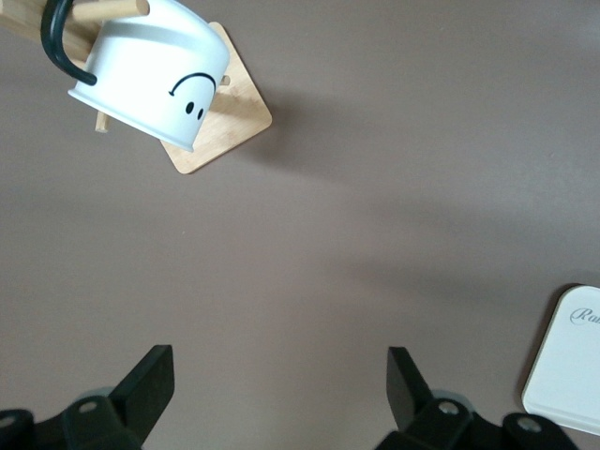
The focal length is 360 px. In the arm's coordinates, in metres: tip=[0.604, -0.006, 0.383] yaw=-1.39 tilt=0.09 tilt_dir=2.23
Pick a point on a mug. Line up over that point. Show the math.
Mug: at (153, 74)
Spot straight below the gripper: (317, 236)
Error right in the picture ≈ -0.095 m
Error up in the picture ≈ 0.155 m
Picture right, in the arm's axes = (cos(yaw), sin(yaw)) = (cos(-1.39), sin(-1.39)) = (0.180, -0.984)
Picture up, in the arm's axes = (-sin(yaw), cos(yaw)) = (0.984, 0.180)
Move = error right × picture right + error up × picture up = -0.095 × (0.180, -0.984) + 0.155 × (0.984, 0.180) = (0.135, 0.121) m
Target = tip + move = (0.604, -0.006) + (0.135, 0.121) = (0.739, 0.115) m
Distance to move = √(0.135² + 0.121²) = 0.181 m
Lined up before moving (within 0.02 m)? 0.181 ≥ 0.02, so no
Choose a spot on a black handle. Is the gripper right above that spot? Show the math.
Black handle: at (51, 16)
Spot straight below the gripper: (317, 236)
Error right in the picture ≈ -0.139 m
Error up in the picture ≈ 0.180 m
Picture right, in the arm's axes = (cos(yaw), sin(yaw)) = (cos(-1.39), sin(-1.39)) = (0.180, -0.984)
Picture up, in the arm's axes = (-sin(yaw), cos(yaw)) = (0.984, 0.180)
Move = error right × picture right + error up × picture up = -0.139 × (0.180, -0.984) + 0.180 × (0.984, 0.180) = (0.152, 0.169) m
Target = tip + move = (0.604, -0.006) + (0.152, 0.169) = (0.756, 0.163) m
Distance to move = √(0.152² + 0.169²) = 0.227 m
Lined up (within 0.02 m)? 0.227 ≥ 0.02, so no
